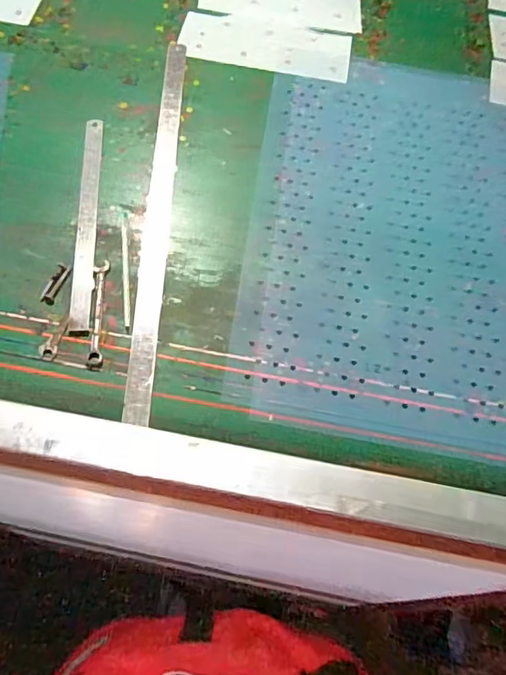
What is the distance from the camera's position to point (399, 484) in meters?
0.297

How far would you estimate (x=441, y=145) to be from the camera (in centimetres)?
81.6

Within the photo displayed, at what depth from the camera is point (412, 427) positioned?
669mm

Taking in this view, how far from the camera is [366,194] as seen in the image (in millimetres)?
779

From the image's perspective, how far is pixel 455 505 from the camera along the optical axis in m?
0.293

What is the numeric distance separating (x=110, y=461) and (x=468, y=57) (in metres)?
0.918

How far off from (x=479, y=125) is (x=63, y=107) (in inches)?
25.30

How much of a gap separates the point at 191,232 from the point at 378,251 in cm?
25.8

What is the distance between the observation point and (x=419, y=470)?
0.654 meters

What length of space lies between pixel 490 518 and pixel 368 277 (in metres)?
0.474

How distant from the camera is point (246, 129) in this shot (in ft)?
2.557

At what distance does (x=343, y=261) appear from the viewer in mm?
734

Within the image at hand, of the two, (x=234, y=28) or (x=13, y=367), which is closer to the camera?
(x=13, y=367)

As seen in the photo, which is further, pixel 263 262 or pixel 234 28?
pixel 234 28

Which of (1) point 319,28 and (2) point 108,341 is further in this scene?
(1) point 319,28

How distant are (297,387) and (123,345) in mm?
216

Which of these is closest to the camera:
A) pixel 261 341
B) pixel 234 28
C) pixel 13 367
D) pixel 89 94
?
pixel 13 367

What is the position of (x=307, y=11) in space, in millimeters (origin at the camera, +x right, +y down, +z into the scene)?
(93, -565, 876)

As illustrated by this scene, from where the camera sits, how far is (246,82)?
814mm

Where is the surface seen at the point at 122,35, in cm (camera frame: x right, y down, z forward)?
(-21.3, -49.5, 81.2)

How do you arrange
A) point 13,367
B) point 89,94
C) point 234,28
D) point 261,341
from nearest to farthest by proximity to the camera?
1. point 13,367
2. point 261,341
3. point 89,94
4. point 234,28

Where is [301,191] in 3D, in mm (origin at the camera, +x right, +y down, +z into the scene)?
(67, -215, 762)

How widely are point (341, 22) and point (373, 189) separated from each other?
0.334 m
